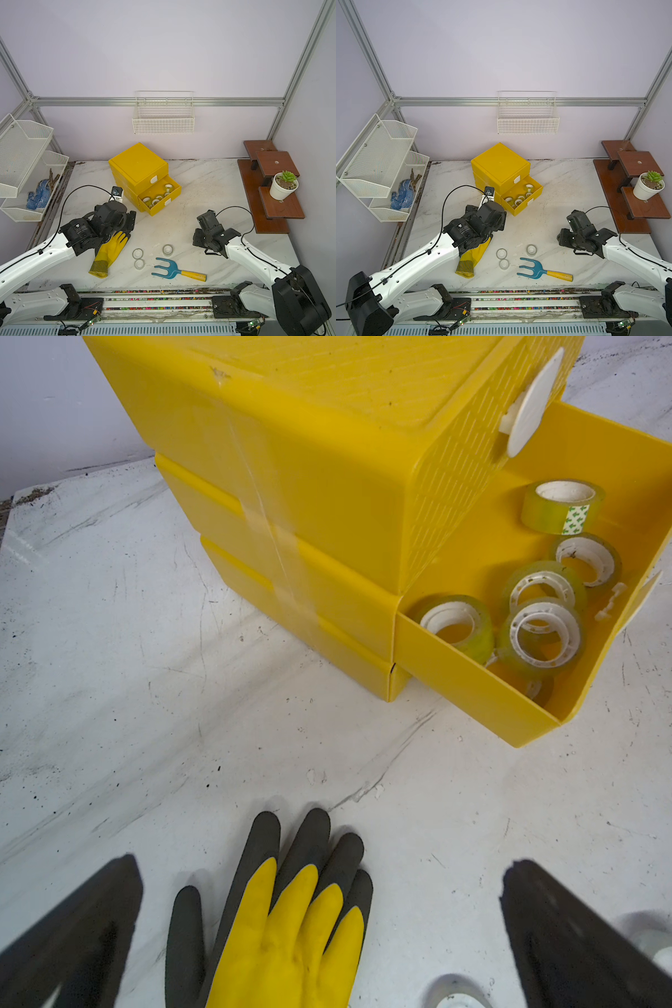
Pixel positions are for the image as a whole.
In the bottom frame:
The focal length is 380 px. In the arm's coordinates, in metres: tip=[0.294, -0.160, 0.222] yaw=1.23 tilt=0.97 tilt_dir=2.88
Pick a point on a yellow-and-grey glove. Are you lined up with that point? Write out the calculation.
Yellow-and-grey glove: pixel (291, 929)
Spot straight below the gripper: (356, 882)
Error right in the image ≈ -0.043 m
Error up in the image ≈ -0.025 m
Image right, in the arm's axes = (cos(yaw), sin(yaw)) = (cos(1.23), sin(1.23)) = (0.334, 0.942)
Image up, in the arm's axes = (-sin(yaw), cos(yaw)) = (-0.942, 0.334)
Move = error right · image right + error up · image up = -0.043 · (0.334, 0.942) + (-0.025) · (-0.942, 0.334) = (0.009, -0.049) m
Target = tip + move = (0.294, -0.160) + (0.009, -0.049) = (0.303, -0.209) m
Distance to move = √(0.009² + (-0.049)²) = 0.050 m
Lined up (within 0.02 m)? 0.050 ≥ 0.02, so no
